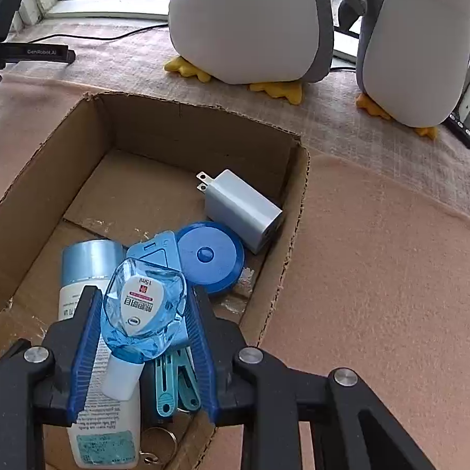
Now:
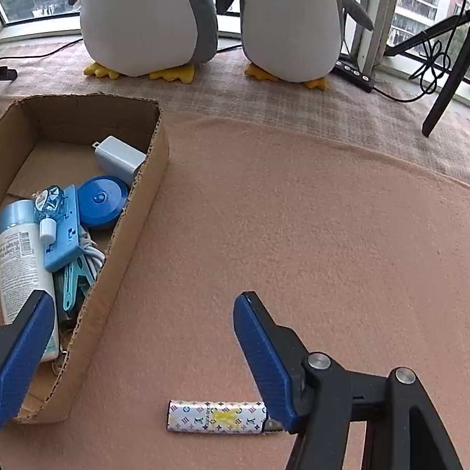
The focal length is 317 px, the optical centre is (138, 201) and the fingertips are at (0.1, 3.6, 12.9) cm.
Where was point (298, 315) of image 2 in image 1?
[402, 409]
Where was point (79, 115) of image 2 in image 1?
[177, 128]
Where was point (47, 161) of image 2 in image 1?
[122, 180]
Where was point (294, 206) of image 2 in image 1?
[413, 283]
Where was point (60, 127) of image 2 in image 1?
[144, 138]
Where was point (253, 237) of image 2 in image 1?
[373, 319]
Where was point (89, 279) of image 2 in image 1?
[191, 373]
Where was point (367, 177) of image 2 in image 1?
out of view
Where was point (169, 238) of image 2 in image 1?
[284, 313]
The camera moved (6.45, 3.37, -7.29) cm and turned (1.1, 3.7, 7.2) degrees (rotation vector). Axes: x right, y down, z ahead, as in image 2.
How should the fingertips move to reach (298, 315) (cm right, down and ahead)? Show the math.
In image 1: (402, 409)
Lens distortion: too large to triangulate
Depth ≈ 19.9 cm
Right of the camera ≈ 11.6 cm
Down from the camera ≈ 8.2 cm
Offset = (right, down, depth) − fingertips = (11.6, 8.2, 19.9) − (0.1, 3.6, 12.9) = (11.5, 4.6, 7.0) cm
Is that point where the fingertips would close? no
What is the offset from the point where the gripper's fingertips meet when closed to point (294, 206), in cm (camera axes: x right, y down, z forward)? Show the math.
In image 1: (413, 283)
Lens distortion: too large to triangulate
Depth ≈ 24.6 cm
Right of the camera ≈ 13.2 cm
Down from the camera ≈ 0.4 cm
Offset = (right, down, depth) − fingertips = (13.2, 0.4, 24.6) − (0.1, 3.6, 12.9) = (13.1, -3.2, 11.7) cm
Is that point where the fingertips would close? no
